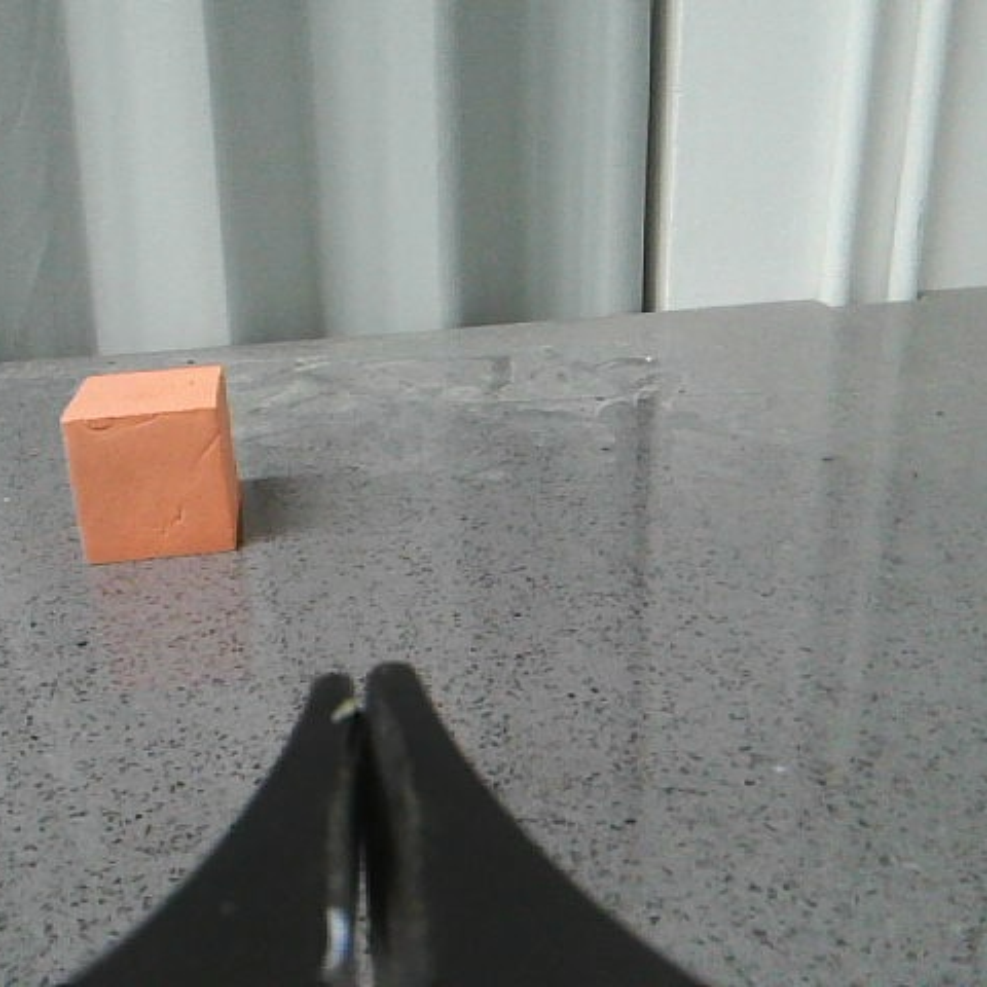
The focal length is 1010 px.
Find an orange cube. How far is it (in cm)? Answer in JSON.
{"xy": [149, 443], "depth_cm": 39.1}
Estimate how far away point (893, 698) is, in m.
0.288
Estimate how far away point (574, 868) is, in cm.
23.6
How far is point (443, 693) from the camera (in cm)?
30.4
